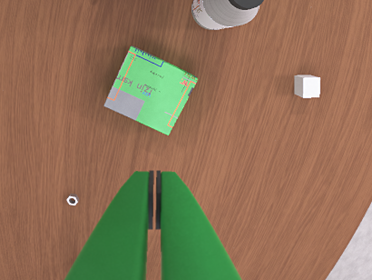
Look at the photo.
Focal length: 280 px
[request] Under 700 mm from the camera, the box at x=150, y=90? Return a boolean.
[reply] True
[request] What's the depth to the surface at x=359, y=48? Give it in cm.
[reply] Around 36.9 cm.
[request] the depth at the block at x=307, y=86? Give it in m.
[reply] Around 0.354 m.
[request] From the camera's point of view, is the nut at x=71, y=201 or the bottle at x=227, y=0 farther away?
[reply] The nut.
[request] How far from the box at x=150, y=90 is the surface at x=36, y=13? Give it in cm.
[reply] Around 18.9 cm.
